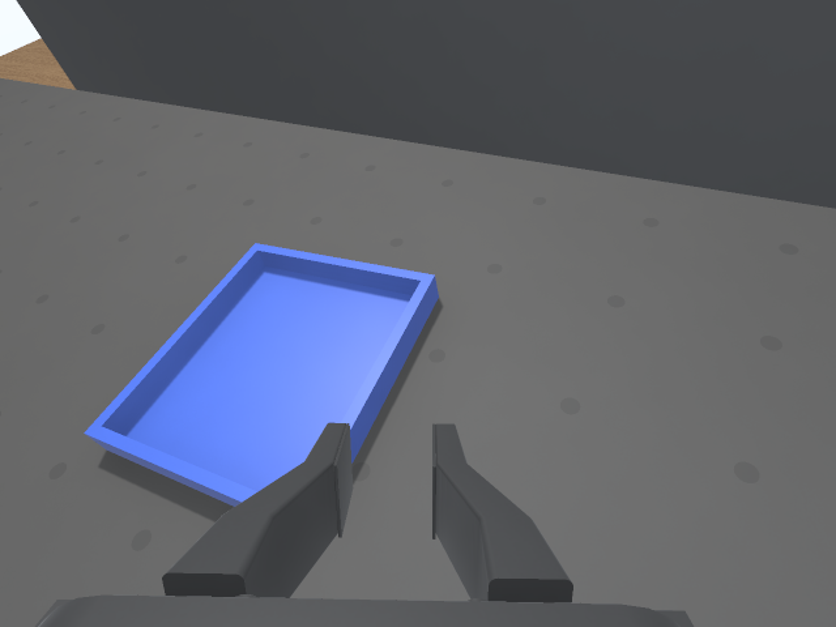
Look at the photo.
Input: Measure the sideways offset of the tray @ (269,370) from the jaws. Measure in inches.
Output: 2.5 in left
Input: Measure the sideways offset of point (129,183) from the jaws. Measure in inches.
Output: 8.6 in left
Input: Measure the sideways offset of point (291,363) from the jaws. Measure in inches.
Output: 2.1 in left
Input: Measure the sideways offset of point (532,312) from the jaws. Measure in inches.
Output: 2.2 in right
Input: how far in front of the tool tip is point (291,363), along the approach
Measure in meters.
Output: roughly 0.093 m
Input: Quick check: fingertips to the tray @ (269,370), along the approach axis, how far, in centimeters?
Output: roughly 9.2 cm
